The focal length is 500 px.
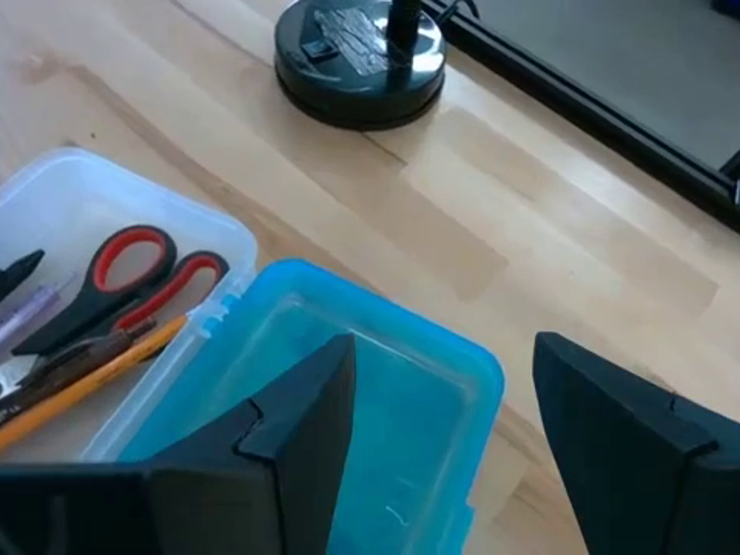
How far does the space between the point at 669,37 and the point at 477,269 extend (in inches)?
85.18

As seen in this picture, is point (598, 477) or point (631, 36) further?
point (631, 36)

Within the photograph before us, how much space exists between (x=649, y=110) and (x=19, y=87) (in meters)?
1.841

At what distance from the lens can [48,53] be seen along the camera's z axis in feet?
1.178

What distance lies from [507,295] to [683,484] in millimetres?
239

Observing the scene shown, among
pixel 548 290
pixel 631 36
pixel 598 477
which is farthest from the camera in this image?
pixel 631 36

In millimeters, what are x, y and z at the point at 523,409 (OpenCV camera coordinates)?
(81, 70, 259)

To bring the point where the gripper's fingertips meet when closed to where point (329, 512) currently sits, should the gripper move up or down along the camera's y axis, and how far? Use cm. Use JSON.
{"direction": "down", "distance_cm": 2.1}

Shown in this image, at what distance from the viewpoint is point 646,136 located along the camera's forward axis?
34.4cm

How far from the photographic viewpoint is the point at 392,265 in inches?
11.67

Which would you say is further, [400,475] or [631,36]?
[631,36]

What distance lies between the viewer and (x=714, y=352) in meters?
0.283

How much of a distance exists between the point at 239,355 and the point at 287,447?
0.665 feet

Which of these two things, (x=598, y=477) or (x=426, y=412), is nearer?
(x=598, y=477)

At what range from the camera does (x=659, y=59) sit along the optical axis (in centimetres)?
181.0

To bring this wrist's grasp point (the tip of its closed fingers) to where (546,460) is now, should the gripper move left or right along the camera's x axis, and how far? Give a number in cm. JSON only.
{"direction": "right", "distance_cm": 7.0}

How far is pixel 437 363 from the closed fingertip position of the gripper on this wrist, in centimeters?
15.4

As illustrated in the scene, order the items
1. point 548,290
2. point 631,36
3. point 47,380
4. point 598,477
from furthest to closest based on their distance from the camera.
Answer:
point 631,36
point 548,290
point 47,380
point 598,477

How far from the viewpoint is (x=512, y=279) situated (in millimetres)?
298

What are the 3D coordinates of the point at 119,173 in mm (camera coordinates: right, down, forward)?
(-133, -56, 278)

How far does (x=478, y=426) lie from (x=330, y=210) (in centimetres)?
15.5

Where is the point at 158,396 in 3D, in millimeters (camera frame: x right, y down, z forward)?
(-89, 50, 219)

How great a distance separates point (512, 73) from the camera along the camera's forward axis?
0.381 metres

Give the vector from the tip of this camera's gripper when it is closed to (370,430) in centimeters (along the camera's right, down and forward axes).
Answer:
(-1.9, 5.7, 13.9)

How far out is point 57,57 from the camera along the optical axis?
1.172ft

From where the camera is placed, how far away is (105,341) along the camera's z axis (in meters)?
0.235

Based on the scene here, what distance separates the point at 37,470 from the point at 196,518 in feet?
0.038
